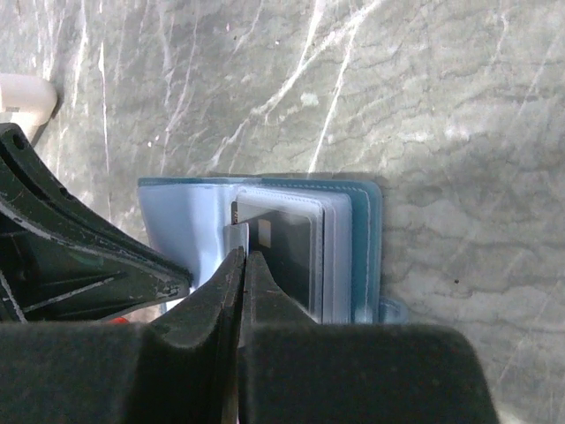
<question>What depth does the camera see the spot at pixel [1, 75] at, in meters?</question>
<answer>0.311 m, roughly.</answer>
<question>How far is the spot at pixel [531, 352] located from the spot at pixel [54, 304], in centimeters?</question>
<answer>I'd say 20.0 cm.</answer>
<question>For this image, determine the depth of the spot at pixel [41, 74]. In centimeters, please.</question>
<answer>It's roughly 38.0 cm from the lens.</answer>
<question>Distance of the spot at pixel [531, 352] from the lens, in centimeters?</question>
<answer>I'd say 11.1 cm.</answer>
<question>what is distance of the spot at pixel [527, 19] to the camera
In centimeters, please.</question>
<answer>Somewhere near 10.2 cm.</answer>
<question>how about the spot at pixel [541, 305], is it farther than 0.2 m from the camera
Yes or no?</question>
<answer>no</answer>
